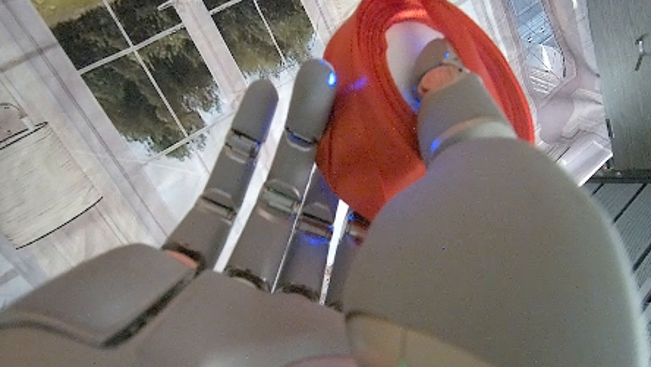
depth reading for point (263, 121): 5 inches
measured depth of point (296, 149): 5 inches
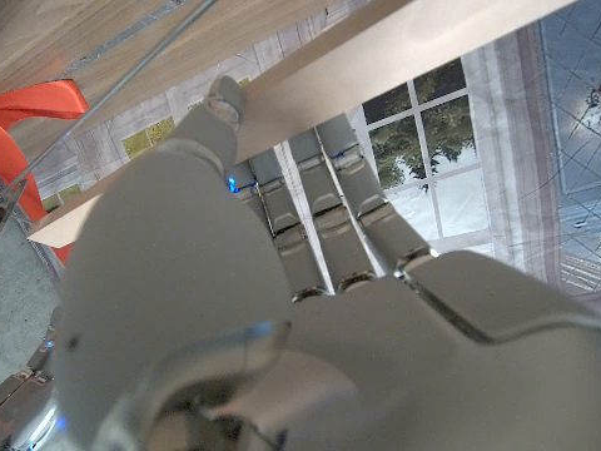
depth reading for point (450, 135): 22 inches
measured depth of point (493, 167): 22 inches
